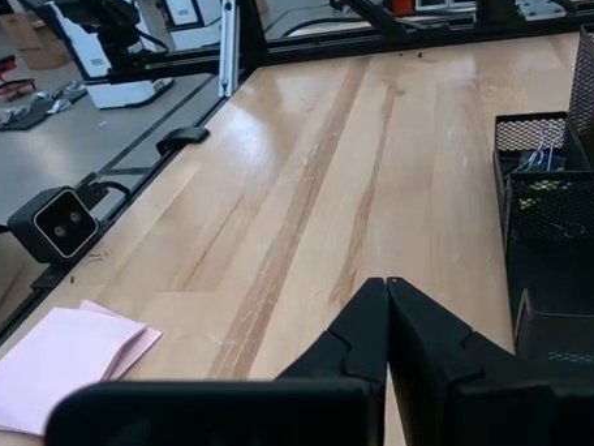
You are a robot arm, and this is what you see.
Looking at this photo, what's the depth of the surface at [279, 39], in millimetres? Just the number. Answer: 669
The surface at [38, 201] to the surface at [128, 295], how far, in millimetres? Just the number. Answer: 106
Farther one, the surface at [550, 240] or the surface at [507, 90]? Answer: surface at [507, 90]
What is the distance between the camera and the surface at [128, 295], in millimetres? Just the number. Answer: 314
